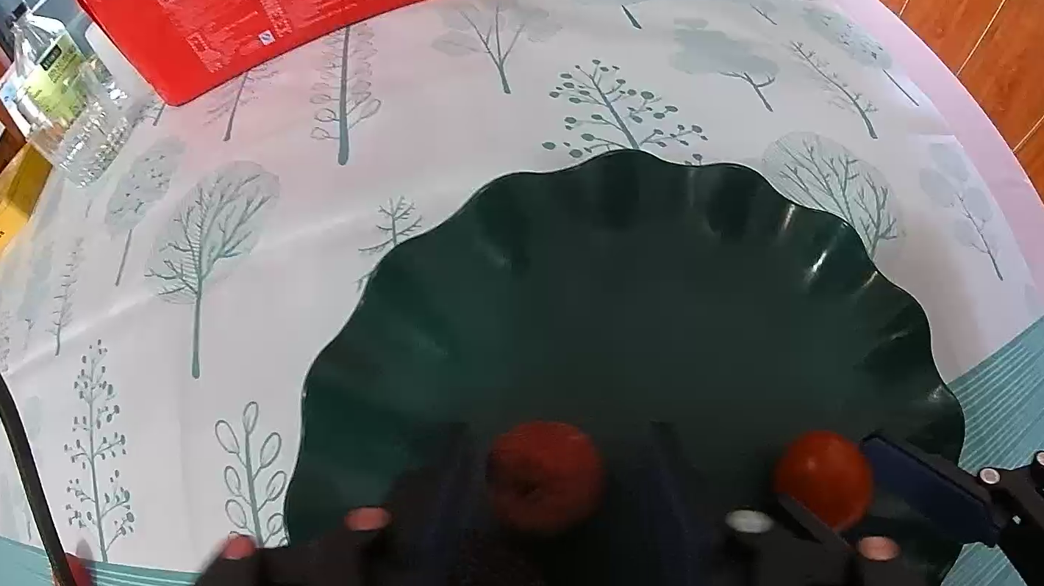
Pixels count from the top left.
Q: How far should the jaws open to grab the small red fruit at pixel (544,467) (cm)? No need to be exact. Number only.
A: 3
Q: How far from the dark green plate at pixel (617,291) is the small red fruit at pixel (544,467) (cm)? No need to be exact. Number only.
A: 7
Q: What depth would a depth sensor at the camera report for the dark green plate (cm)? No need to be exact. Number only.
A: 16
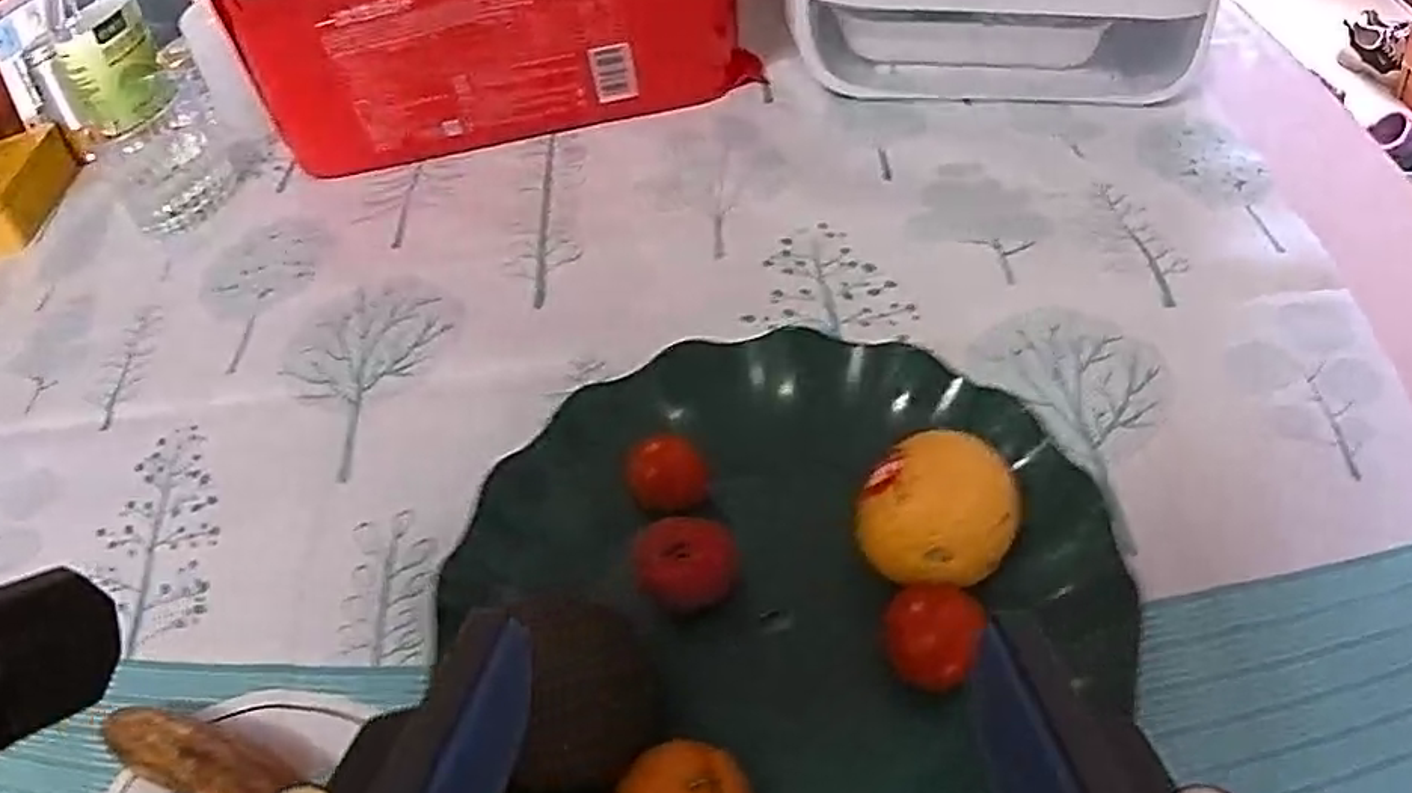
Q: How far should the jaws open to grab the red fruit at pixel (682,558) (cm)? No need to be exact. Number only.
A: 4
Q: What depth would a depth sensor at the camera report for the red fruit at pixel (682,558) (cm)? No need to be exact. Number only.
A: 30
